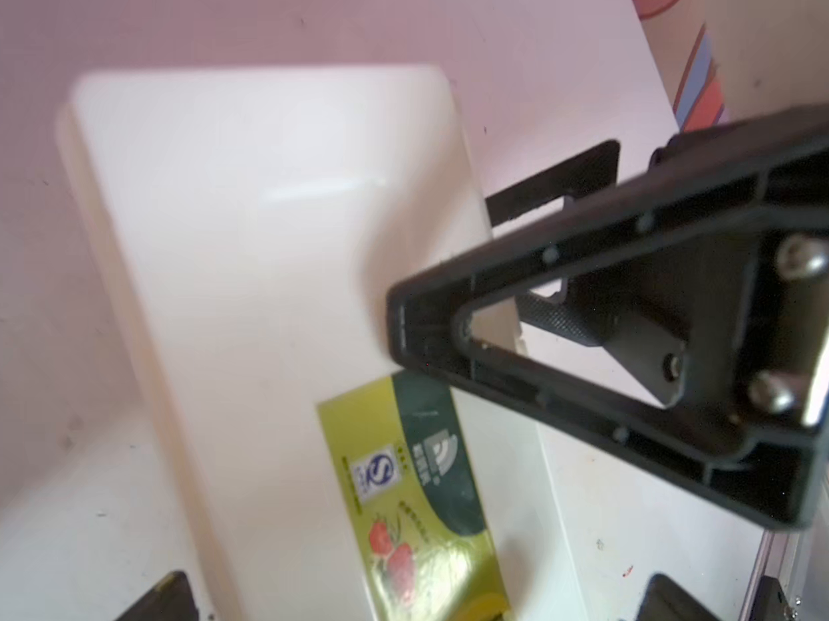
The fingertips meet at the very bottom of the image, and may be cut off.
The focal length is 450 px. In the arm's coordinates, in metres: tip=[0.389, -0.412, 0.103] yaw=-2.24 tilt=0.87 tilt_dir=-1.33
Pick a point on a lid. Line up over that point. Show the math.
Lid: at (253, 264)
Going straight down, the gripper lands at: (394, 590)
Offset right in the picture ≈ -0.038 m
Offset up in the picture ≈ 0.061 m
Picture right, in the arm's axes = (cos(yaw), sin(yaw)) = (cos(-2.24), sin(-2.24)) = (-0.620, -0.784)
Picture up, in the arm's axes = (-sin(yaw), cos(yaw)) = (0.784, -0.620)
Move = offset right × picture right + offset up × picture up = -0.038 × (-0.620, -0.784) + 0.061 × (0.784, -0.620) = (0.071, -0.008) m
New position = tip + move = (0.389, -0.412) + (0.071, -0.008) = (0.460, -0.420) m
Distance to move = √(0.071² + (-0.008)²) = 0.071 m
Lined up before moving (within 0.02 m)? 0.071 ≥ 0.02, so no
